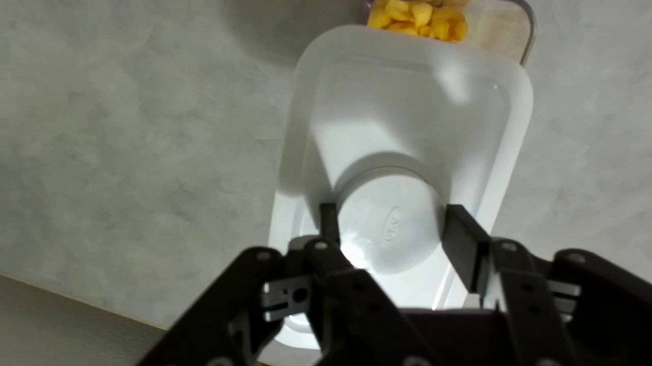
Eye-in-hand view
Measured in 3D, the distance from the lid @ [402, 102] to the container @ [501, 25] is 26.8 cm.
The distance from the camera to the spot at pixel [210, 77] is 39.4 cm.
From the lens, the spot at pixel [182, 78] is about 39.6 cm away.
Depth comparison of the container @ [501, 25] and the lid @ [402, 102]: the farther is the container.
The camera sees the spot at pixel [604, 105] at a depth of 38.0 cm.
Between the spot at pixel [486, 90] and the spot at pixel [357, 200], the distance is 7.0 cm.
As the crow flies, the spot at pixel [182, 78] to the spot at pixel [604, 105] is 43.6 cm.
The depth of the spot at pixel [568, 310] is 11.7 cm.
